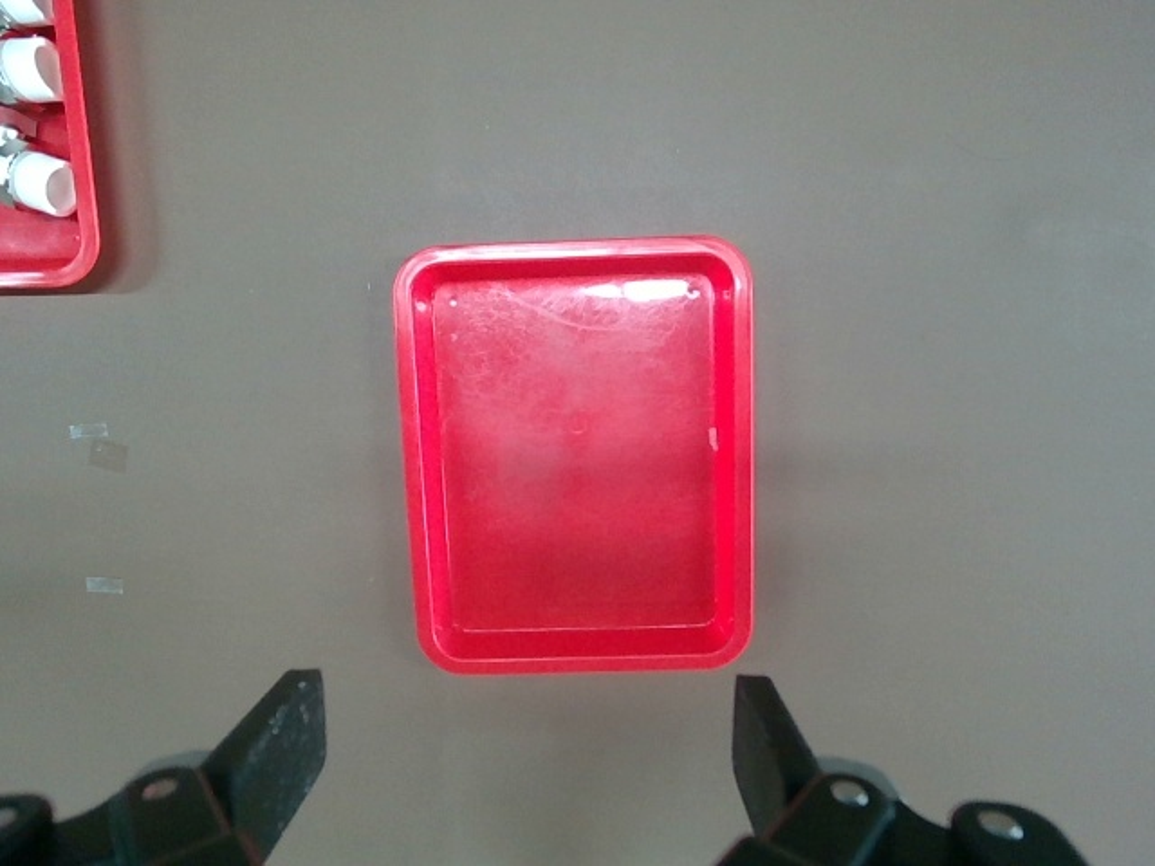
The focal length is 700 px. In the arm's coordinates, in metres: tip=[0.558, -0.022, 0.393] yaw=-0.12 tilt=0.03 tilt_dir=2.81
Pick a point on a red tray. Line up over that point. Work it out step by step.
Red tray: at (580, 424)
Going straight down, the gripper lands at: (580, 455)
Offset right in the picture ≈ 0.000 m
Offset up in the picture ≈ 0.025 m
Picture right, in the arm's axes = (cos(yaw), sin(yaw)) = (cos(-0.12), sin(-0.12)) = (0.993, -0.120)
Picture up, in the arm's axes = (-sin(yaw), cos(yaw)) = (0.120, 0.993)
Move = offset right × picture right + offset up × picture up = 0.000 × (0.993, -0.120) + 0.025 × (0.120, 0.993) = (0.003, 0.025) m
Target = tip + move = (0.558, -0.022) + (0.003, 0.025) = (0.561, 0.003) m
Length of the move = √(0.003² + 0.025²) = 0.025 m
Lined up before the move (within 0.02 m)? 0.025 ≥ 0.02, so no
